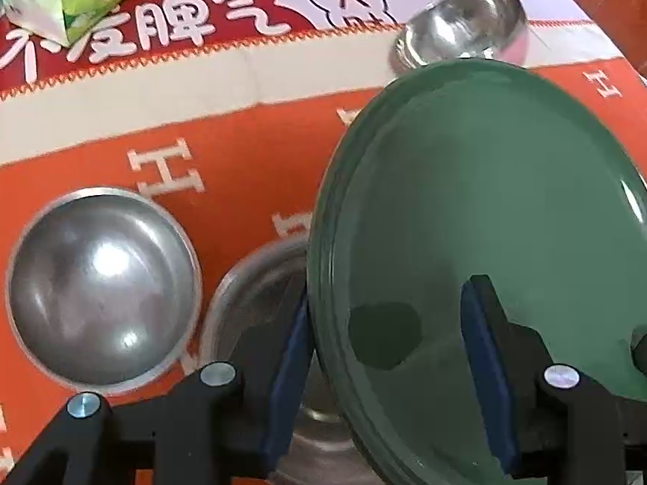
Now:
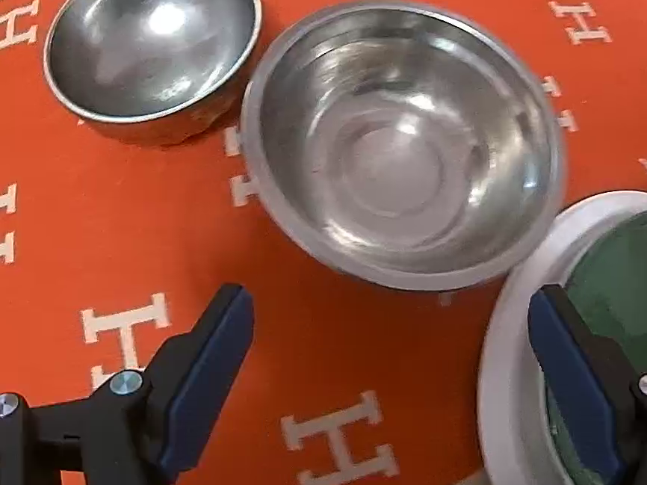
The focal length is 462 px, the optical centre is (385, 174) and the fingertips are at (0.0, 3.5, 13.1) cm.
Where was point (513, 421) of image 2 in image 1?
out of view
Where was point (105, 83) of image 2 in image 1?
[68, 338]
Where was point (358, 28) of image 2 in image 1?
[290, 272]
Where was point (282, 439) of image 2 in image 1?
out of view
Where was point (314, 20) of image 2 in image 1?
[249, 268]
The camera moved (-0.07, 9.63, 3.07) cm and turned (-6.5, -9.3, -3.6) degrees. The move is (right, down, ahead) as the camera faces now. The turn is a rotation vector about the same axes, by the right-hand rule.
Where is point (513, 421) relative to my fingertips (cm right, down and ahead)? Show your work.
In image 1: out of view, so can't triangulate
Depth by eye: about 18.4 cm
Right of the camera: about 5.9 cm
Down from the camera: about 11.4 cm
Offset = (right, down, depth) - fingertips = (5.9, 11.4, 18.4) - (0.0, 3.5, 13.1) = (5.9, 7.9, 5.3) cm
Would the fingertips close on that exact spot? no
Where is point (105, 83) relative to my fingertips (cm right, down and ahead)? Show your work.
In image 1: (68, 338)
Lens distortion: too large to triangulate
Depth by eye: about 19.5 cm
Right of the camera: about -13.8 cm
Down from the camera: about -4.5 cm
Offset = (right, down, depth) - fingertips = (-13.8, -4.5, 19.5) - (0.0, 3.5, 13.1) = (-13.8, -8.0, 6.4) cm
Would the fingertips close on that exact spot? no
